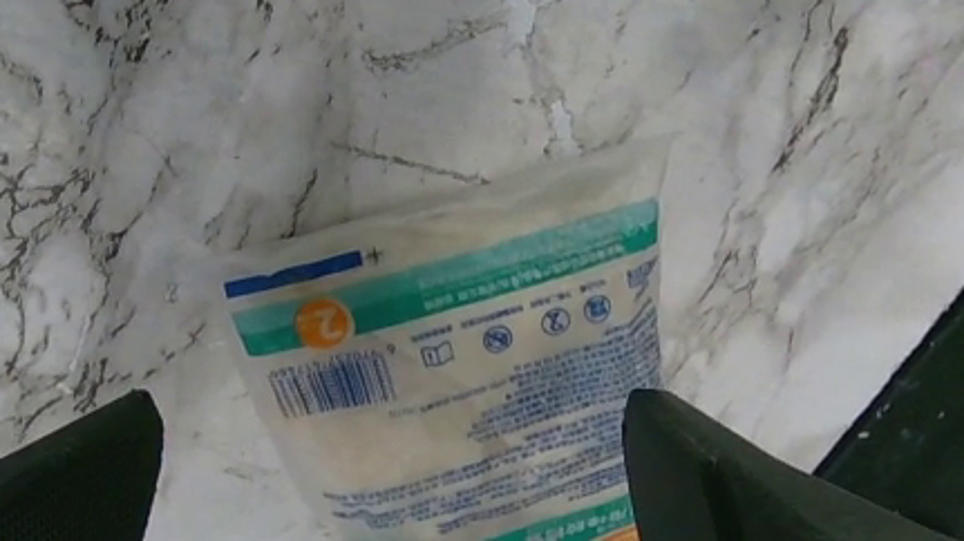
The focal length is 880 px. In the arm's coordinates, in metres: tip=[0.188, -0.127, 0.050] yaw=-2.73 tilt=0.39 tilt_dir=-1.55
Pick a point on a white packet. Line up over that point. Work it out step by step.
White packet: pixel (443, 356)
Going straight down, the gripper lands at: (383, 364)
Gap right in the image ~ 0.012 m
Gap up in the image ~ 0.001 m
Image right, in the arm's axes = (cos(yaw), sin(yaw)) = (cos(-2.73), sin(-2.73)) = (-0.916, -0.400)
Image up, in the arm's axes = (-sin(yaw), cos(yaw)) = (0.400, -0.916)
Move = gap right * image right + gap up * image up = 0.012 * (-0.916, -0.400) + 0.001 * (0.400, -0.916) = (-0.011, -0.006) m
Target = tip + move = (0.188, -0.127) + (-0.011, -0.006) = (0.177, -0.133) m
Length of the move = sqrt((-0.011)**2 + (-0.006)**2) = 0.013 m
Lined up already (within 0.02 m)? 0.013 < 0.02, so yes
